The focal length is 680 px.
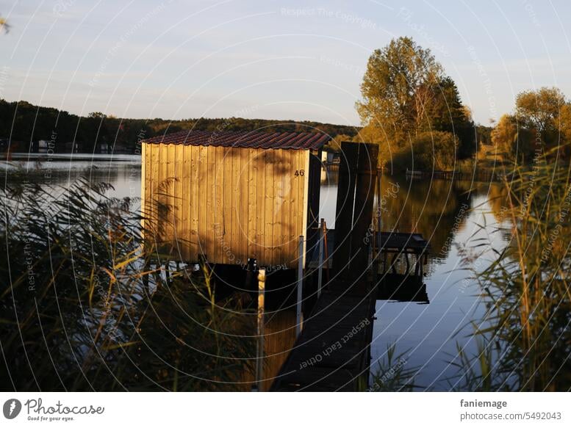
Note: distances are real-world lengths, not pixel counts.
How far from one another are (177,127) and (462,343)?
13168 millimetres

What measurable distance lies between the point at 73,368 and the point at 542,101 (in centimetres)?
1509

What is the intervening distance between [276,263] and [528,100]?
7615 millimetres

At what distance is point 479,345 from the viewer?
539cm

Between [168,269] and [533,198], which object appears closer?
[533,198]

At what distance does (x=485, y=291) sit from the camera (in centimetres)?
556

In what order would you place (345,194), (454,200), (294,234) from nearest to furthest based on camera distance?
(345,194) < (294,234) < (454,200)

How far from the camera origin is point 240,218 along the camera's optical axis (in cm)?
1607

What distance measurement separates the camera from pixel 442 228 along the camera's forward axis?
33287mm

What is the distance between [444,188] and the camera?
168 feet

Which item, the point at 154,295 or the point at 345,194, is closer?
the point at 154,295

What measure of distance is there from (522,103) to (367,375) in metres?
10.1

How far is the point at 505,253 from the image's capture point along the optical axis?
219 inches

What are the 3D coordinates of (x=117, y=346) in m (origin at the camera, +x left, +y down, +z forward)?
(1.43, 1.13, 5.81)

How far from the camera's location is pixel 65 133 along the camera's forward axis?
120 feet

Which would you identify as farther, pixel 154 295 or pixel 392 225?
pixel 392 225

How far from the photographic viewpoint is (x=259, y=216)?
15966mm

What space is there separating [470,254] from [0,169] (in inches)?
176

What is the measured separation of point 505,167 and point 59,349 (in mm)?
4183

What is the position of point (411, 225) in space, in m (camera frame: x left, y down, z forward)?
(-5.86, 0.51, 31.86)

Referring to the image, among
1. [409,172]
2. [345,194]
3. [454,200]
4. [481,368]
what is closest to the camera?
[481,368]

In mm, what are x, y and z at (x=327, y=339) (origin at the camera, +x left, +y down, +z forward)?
(-598, 1796, 9753)

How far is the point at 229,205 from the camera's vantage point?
52.7 feet
